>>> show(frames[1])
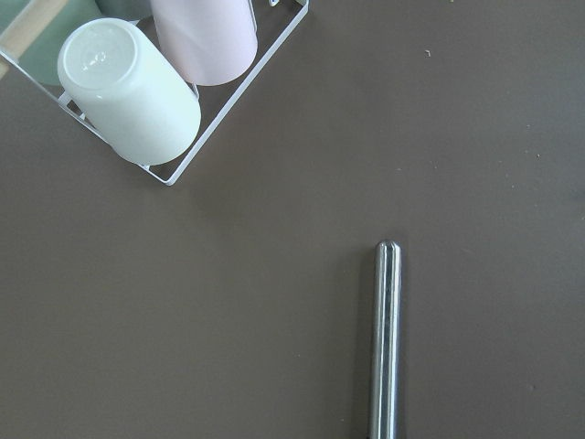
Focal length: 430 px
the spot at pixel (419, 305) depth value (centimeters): 40
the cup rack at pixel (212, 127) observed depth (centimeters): 41
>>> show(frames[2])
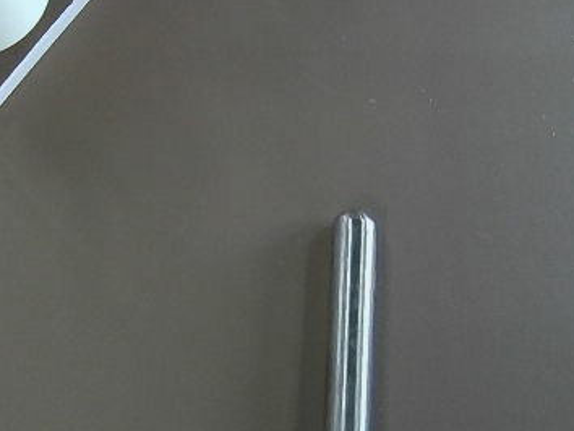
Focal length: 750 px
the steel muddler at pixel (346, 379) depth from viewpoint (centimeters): 40
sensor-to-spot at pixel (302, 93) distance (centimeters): 45
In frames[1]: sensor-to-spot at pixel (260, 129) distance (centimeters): 42
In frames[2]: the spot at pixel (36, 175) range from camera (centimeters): 41
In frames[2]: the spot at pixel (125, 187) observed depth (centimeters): 42
